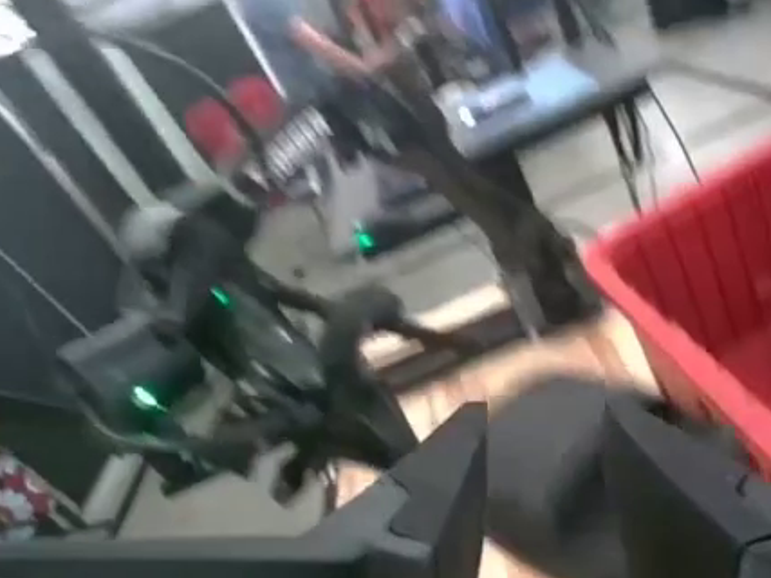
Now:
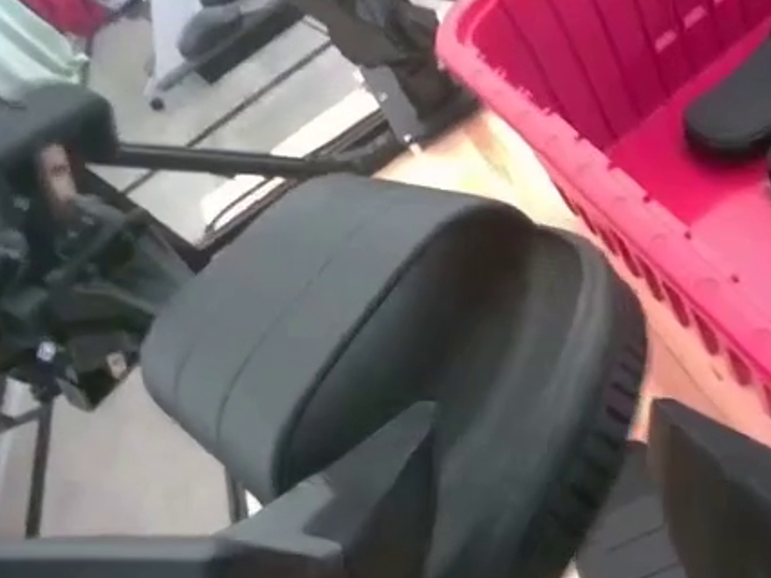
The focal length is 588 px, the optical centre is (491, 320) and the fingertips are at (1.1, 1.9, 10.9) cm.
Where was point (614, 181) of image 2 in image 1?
[730, 385]
